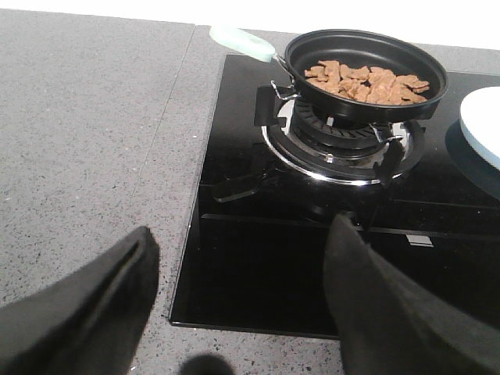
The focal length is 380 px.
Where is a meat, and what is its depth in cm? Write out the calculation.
Location: (376, 85)
Endpoints: (304, 73), (421, 92)
Size in pixels = √((421 − 304)² + (92 − 73)²) = 119 px
Real size ≈ 12.1 cm
Depth = focal length × real size / size in pixels = 380 × 12.1 / 119 = 38.6 cm
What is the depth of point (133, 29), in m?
0.62
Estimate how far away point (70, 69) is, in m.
0.53
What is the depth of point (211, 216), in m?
0.35
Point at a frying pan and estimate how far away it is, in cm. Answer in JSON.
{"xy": [358, 48], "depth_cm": 45.8}
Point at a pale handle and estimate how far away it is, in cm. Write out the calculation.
Location: (237, 39)
Endpoints: (211, 29), (274, 55)
Size in pixels = √((274 − 211)² + (55 − 29)²) = 68 px
Real size ≈ 6.4 cm
Depth = focal length × real size / size in pixels = 380 × 6.4 / 68 = 35.8 cm
